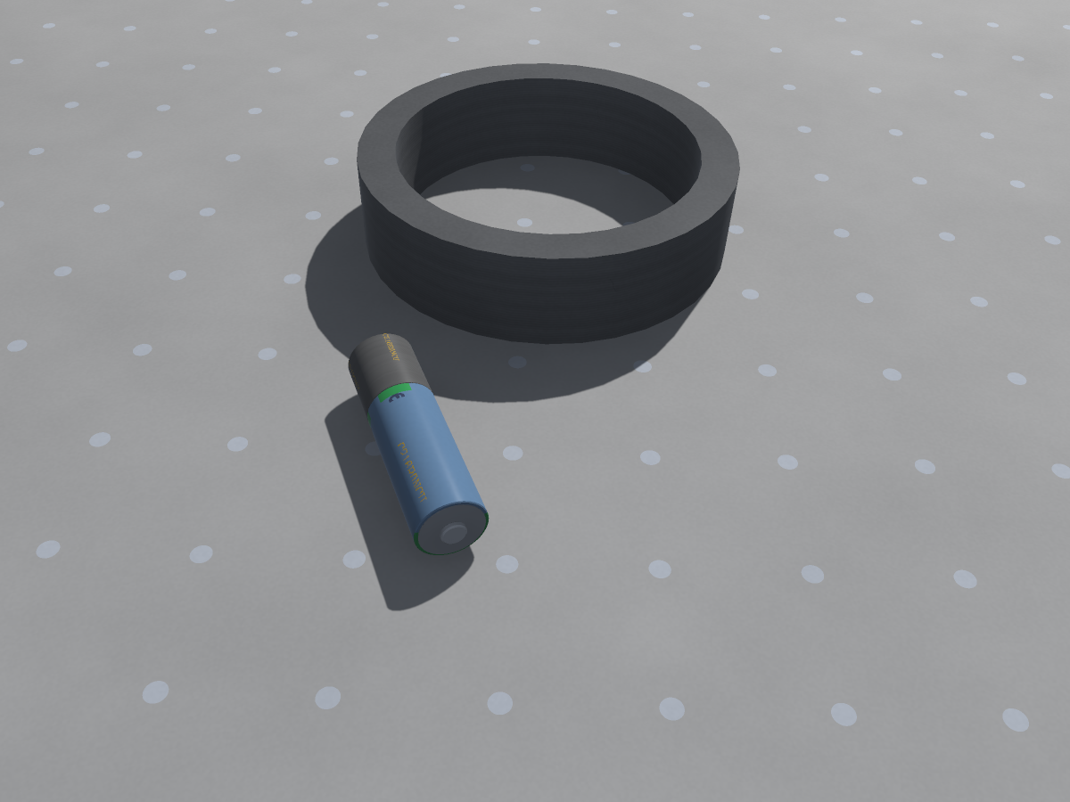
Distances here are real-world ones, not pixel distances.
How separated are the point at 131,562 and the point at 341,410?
2.06 inches

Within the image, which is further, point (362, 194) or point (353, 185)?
point (353, 185)

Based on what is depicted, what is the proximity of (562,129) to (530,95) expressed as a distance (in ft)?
0.045

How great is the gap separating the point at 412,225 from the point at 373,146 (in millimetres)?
37

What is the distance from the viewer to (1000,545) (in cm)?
19.0

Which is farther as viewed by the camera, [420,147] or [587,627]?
[420,147]

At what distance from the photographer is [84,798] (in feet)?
0.492

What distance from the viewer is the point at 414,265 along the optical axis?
228mm

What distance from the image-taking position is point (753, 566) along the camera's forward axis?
18.5cm

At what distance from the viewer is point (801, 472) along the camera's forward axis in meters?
0.202

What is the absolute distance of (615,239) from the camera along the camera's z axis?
21.9 cm

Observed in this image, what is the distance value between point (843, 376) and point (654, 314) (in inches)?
1.77

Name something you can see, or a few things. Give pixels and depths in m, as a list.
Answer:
- battery (416, 446): 0.185 m

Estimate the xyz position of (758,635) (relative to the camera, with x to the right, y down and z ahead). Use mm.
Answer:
(39, 41, 174)

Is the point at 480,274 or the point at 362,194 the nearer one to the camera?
the point at 480,274

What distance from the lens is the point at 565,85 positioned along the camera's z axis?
0.904 ft

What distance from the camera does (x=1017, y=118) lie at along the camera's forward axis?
1.034 ft

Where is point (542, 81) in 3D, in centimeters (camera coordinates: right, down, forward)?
(0.2, -8.9, 27.5)
